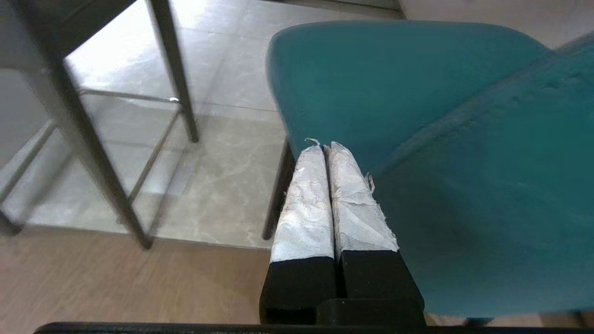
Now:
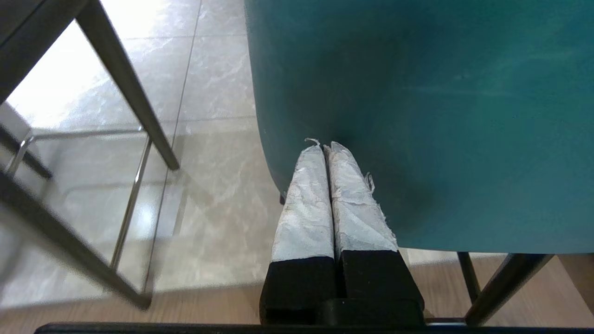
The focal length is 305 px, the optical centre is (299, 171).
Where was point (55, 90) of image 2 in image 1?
[106, 59]
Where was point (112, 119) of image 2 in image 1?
[150, 91]
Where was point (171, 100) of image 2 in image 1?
[202, 85]
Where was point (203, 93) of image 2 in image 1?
[233, 84]
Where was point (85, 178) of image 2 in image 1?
[117, 135]
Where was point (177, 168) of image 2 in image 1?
[196, 141]
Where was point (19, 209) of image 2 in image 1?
[79, 121]
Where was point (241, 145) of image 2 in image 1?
[256, 133]
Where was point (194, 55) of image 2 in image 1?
[231, 51]
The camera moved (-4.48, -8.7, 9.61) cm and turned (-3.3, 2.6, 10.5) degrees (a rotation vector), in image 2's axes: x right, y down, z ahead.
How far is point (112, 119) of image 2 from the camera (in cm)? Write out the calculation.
In image 1: (150, 91)
Lens distortion: small
Corrected for the turn = (150, 91) rotated by (3.3, -2.6, -10.5) degrees = (116, 101)
Shift in y = 101 − 119 = -18 px
Pixels from centre = 101 − 171 = -70 px
Depth = (focal length × move down − pixels from centre × move ahead) / shift = (305 × (-8.7) − (-70) × 9.61) / (-18) = (-2653.5 − (-672.7)) / (-18) = -1980.8 / (-18) = 110.0 cm
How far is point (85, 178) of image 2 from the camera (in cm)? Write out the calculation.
In image 1: (117, 135)
Lens distortion: small
Corrected for the turn = (117, 135) rotated by (3.3, -2.6, -10.5) degrees = (91, 152)
Shift in y = 152 − 178 = -26 px
Pixels from centre = 152 − 171 = -19 px
Depth = (focal length × move down − pixels from centre × move ahead) / shift = (305 × (-8.7) − (-19) × 9.61) / (-26) = (-2653.5 − (-182.59)) / (-26) = -2470.91 / (-26) = 95.0 cm
